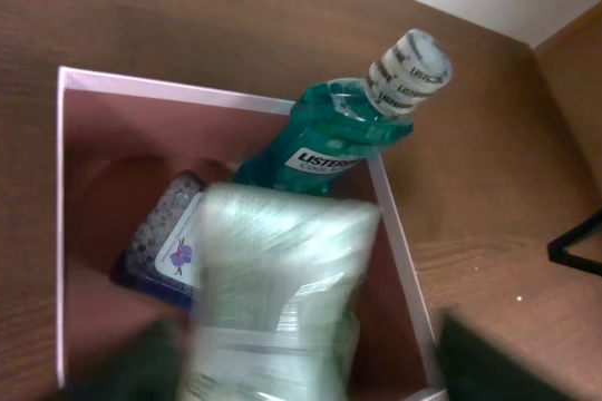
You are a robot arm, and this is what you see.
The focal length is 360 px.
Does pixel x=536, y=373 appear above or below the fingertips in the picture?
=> below
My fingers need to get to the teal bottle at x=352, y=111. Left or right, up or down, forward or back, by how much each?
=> 0.024 m to the right, 0.031 m up, 0.122 m forward
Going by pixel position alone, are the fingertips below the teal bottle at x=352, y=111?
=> yes
